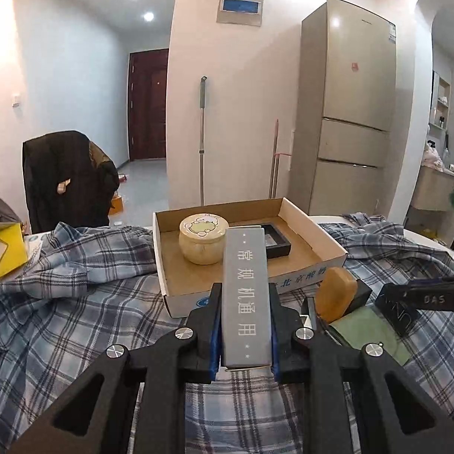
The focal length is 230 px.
Work out how far the cream jar is from the camera's viewpoint. I need it in inches.
Answer:
11.4 in
Work out how far the cardboard tray is from the camera's viewpoint. I need it in inches.
Answer:
11.1 in
Work out how far the grey box at column 244, row 292 is from the camera's viewpoint. I need it in inches.
Answer:
3.6 in
For my lab report, what is the width of the grey box at column 244, row 292? I need it in inches.
Answer:
0.7 in
Find the distance between the cream jar at column 201, row 240 and the cardboard tray at column 184, row 282. I need it in inches.
Answer:
2.3 in
